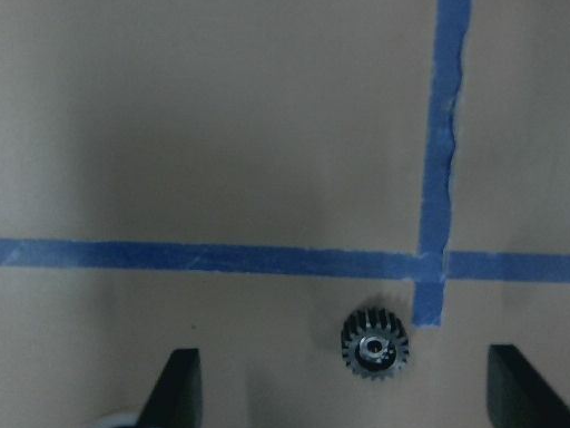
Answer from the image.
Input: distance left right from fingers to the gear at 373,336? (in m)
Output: Right: 0.011 m.
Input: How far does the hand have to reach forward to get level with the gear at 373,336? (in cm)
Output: 1.0 cm.
